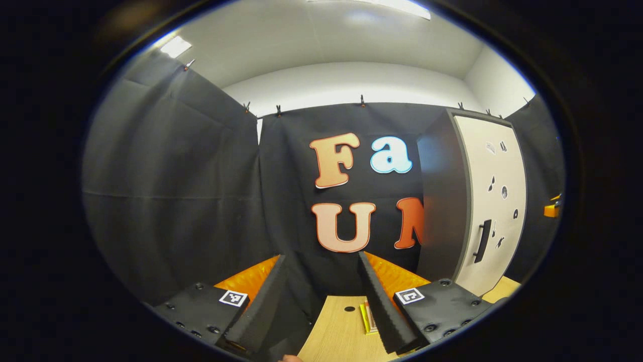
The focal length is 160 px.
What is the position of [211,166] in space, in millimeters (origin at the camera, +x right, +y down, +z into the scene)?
(-400, -70, 494)

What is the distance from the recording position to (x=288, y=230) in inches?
29.74

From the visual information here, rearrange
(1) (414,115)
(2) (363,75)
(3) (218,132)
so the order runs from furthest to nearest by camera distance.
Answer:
(2) (363,75) > (1) (414,115) > (3) (218,132)

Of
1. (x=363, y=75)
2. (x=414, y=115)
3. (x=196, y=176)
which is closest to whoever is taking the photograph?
(x=196, y=176)

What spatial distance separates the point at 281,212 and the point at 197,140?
1.746 feet

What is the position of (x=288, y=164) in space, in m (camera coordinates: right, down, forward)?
(-0.152, -0.097, 0.746)

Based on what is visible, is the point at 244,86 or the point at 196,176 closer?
the point at 196,176

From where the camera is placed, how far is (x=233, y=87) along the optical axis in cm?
93.5

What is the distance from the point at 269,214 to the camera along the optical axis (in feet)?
2.466

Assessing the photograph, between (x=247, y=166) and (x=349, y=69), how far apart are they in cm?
98.8

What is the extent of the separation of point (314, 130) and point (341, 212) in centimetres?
43.8

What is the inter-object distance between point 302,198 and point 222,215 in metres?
0.355

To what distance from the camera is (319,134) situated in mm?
707

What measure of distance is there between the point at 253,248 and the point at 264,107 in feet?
3.117

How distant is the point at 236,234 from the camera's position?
55.5 cm

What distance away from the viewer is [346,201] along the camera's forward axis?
0.678 meters

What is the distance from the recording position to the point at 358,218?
66.0cm

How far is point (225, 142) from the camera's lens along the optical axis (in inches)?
22.31

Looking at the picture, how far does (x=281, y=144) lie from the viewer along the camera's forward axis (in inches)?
29.18

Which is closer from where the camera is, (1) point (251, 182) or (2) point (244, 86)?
(1) point (251, 182)

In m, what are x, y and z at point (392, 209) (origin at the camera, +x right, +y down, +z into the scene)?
(0.312, 0.132, 0.634)

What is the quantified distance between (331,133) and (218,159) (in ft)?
1.649
